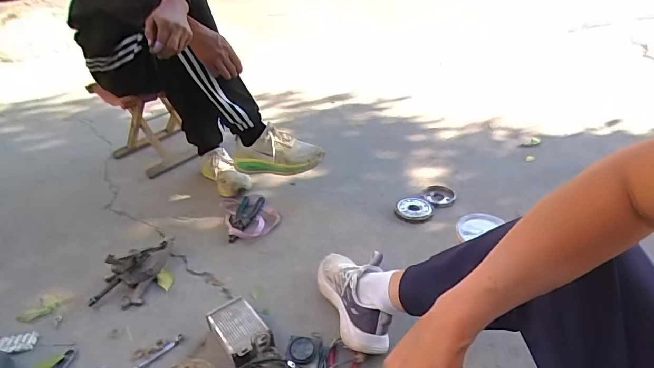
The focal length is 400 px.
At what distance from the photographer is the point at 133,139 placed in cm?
137.1

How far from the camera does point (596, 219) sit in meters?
0.365

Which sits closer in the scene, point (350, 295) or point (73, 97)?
point (350, 295)

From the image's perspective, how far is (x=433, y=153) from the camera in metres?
1.426

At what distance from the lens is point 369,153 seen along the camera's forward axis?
1404mm

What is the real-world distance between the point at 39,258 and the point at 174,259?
1.060 feet

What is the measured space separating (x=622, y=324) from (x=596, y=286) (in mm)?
42

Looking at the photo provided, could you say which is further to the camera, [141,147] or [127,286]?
[141,147]

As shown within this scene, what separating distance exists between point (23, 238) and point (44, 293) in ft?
0.873

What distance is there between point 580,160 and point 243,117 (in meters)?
1.092

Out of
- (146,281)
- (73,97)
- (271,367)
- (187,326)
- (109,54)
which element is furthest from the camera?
(73,97)

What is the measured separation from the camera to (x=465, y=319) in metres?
0.370

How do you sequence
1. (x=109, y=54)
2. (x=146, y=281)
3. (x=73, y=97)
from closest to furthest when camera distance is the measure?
(x=146, y=281) < (x=109, y=54) < (x=73, y=97)

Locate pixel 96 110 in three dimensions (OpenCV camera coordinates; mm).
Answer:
(-960, -305, 1676)

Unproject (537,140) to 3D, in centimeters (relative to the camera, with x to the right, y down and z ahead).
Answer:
(75.8, -15.6, 144.5)

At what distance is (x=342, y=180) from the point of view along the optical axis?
1268 mm

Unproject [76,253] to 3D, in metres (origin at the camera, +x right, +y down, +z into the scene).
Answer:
(-0.625, 0.173, 1.003)

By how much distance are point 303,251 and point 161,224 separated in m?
0.408

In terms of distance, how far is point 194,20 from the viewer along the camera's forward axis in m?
0.909

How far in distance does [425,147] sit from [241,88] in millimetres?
727

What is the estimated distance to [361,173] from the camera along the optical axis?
1.306 metres

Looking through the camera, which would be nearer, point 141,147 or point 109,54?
point 109,54

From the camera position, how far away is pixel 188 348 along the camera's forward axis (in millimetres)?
793
